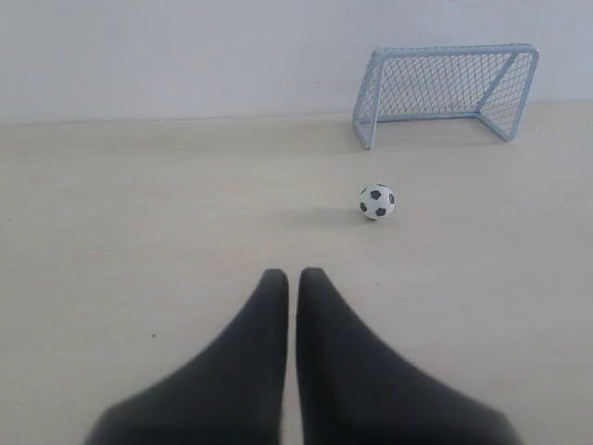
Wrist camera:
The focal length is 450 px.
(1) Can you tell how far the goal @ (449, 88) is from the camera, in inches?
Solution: 26.7 inches
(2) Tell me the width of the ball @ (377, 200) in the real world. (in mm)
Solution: 35 millimetres
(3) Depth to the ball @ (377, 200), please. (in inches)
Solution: 17.3 inches
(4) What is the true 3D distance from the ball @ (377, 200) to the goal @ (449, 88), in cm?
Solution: 32.7 centimetres
